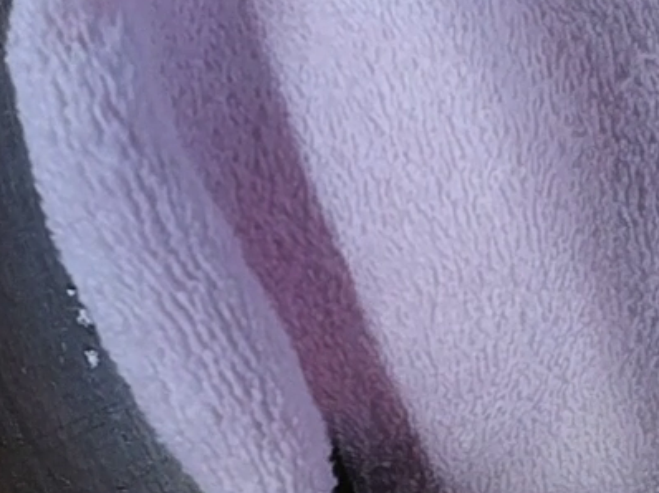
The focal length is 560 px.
Query: What's the planar correction from the current tool axis to the towel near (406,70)?
[a] right: 1.8 cm and down: 6.5 cm [b] right: 1.8 cm and up: 6.5 cm
Result: b
Query: Along the line the hand is pointing, how far ahead of the fingertips does the towel lie?
[a] 2.7 cm [b] 1.3 cm
Result: a
